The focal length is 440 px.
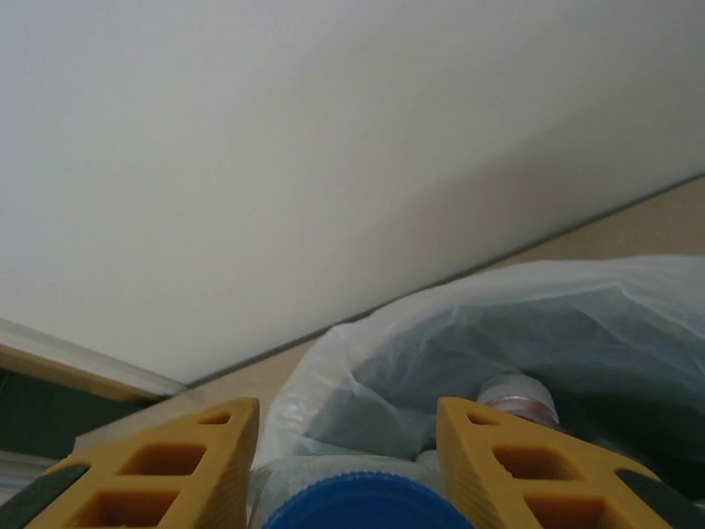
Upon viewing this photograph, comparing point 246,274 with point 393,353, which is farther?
point 246,274

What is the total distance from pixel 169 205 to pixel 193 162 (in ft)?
0.200

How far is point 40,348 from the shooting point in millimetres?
602

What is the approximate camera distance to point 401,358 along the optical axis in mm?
200

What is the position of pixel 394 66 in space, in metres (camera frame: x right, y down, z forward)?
(0.033, -0.144, 0.318)

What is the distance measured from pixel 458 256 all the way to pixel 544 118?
0.186 meters

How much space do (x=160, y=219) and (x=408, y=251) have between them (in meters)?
0.264

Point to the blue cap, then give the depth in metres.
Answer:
[364, 513], 0.062 metres

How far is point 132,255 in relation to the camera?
1.520ft

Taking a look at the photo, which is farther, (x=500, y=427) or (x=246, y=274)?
(x=246, y=274)

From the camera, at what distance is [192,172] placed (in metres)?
0.381

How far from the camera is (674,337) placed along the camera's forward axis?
145 mm

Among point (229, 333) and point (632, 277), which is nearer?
point (632, 277)

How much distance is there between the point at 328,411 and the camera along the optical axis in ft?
0.673

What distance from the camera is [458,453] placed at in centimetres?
7.0

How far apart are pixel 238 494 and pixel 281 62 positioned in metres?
0.302

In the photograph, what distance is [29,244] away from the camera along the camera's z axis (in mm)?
437

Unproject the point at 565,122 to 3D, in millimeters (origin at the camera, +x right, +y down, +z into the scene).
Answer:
(185, -119, 370)
